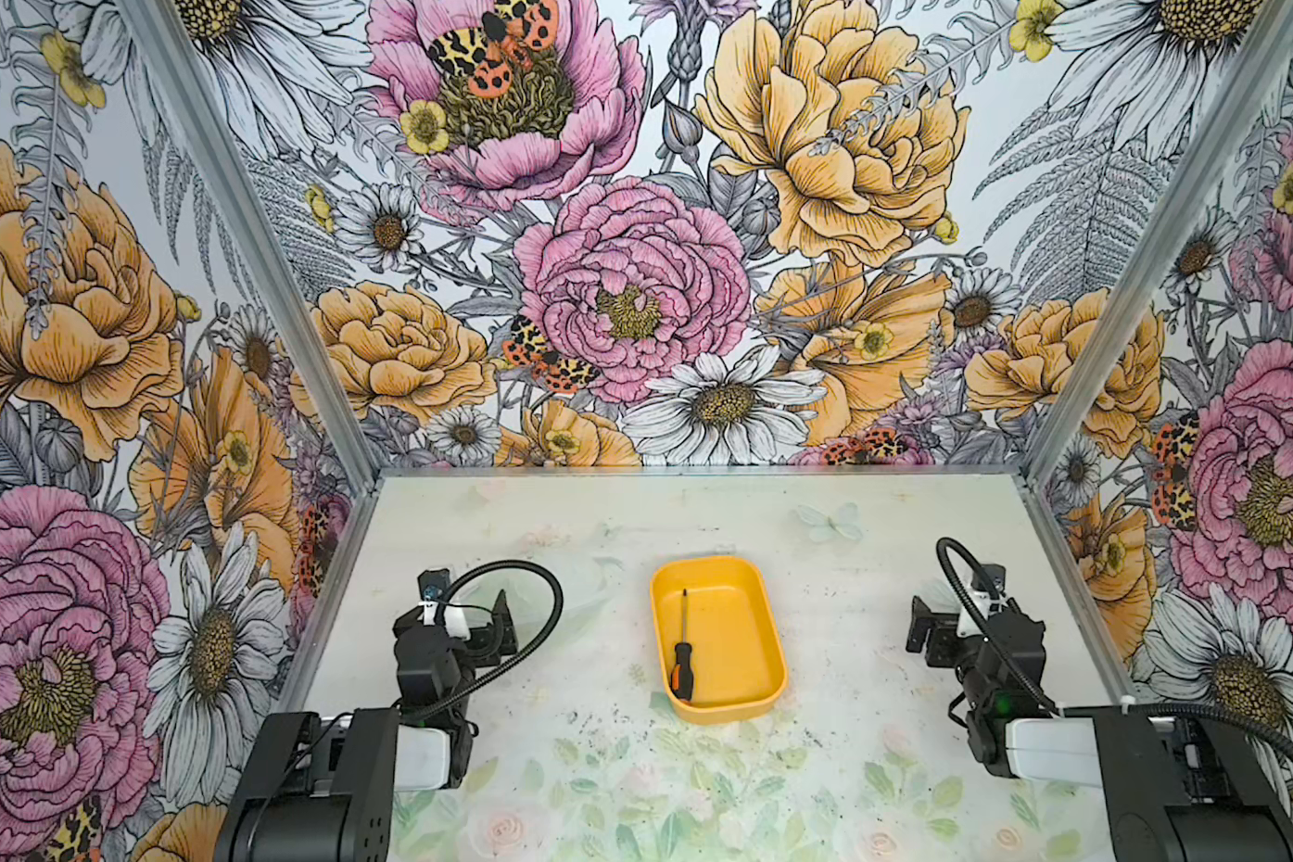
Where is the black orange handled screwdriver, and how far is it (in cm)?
(682, 685), 95.8 cm
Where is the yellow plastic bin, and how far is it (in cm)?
(722, 607), 105.6 cm
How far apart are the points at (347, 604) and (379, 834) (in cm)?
65.2
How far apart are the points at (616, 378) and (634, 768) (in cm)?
59.8
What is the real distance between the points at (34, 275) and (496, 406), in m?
0.615
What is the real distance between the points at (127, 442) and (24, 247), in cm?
19.3
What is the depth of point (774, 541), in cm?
114.5
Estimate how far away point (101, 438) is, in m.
0.695
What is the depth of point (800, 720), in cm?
94.3
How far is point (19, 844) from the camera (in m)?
0.608
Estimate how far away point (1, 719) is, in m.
0.594
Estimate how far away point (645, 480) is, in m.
1.261
